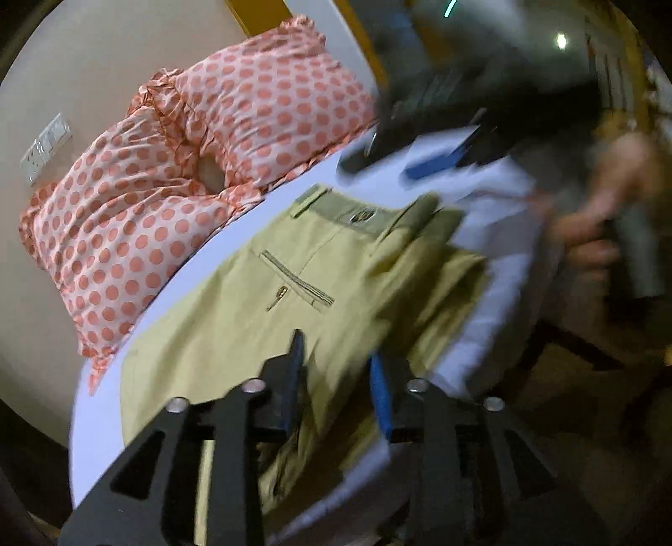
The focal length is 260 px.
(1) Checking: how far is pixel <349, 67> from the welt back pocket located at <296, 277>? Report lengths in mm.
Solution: about 815 mm
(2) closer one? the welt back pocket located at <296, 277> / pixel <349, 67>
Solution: the welt back pocket located at <296, 277>
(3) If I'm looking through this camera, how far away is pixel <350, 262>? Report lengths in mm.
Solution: about 182 mm
